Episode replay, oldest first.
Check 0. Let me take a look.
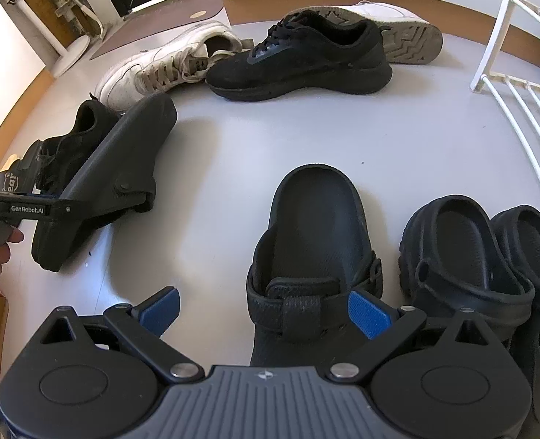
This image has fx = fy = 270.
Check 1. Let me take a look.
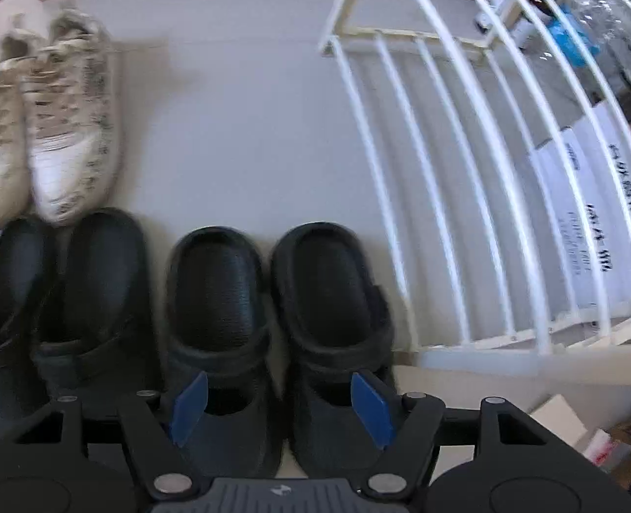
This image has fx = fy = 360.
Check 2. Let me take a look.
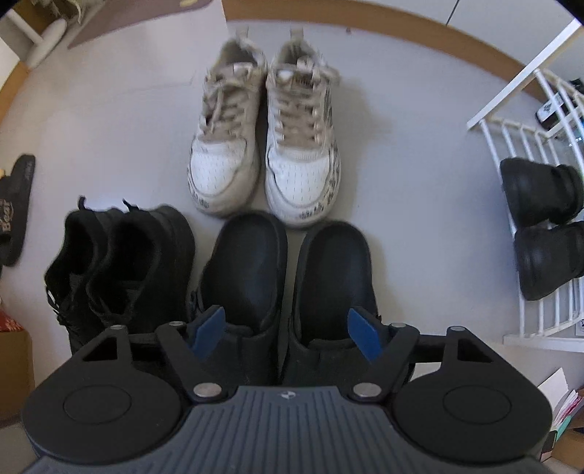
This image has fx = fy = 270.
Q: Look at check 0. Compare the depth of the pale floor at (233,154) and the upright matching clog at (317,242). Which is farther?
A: pale floor
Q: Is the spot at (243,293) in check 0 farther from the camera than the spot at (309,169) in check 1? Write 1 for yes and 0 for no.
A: 0
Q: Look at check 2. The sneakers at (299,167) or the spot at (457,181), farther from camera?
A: spot at (457,181)
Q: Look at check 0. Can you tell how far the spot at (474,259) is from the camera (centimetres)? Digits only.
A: 20.3
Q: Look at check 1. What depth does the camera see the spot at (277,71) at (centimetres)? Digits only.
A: 42.1
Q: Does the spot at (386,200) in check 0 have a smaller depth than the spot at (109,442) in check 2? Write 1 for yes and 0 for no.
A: 0
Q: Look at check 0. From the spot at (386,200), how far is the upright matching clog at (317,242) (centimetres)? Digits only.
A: 10.8
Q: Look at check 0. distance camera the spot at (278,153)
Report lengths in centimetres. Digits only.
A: 35.5
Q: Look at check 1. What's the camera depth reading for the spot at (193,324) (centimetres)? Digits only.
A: 30.3
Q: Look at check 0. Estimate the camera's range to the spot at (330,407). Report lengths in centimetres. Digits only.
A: 4.4
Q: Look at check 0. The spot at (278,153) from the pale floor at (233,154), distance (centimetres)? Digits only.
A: 6.4
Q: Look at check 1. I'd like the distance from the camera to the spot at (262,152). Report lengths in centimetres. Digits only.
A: 39.6
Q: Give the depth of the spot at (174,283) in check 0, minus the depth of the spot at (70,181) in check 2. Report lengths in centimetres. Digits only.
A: -10.0
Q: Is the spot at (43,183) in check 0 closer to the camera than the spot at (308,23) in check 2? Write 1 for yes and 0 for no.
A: 1
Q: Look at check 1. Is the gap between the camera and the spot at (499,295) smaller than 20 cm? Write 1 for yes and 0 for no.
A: 0
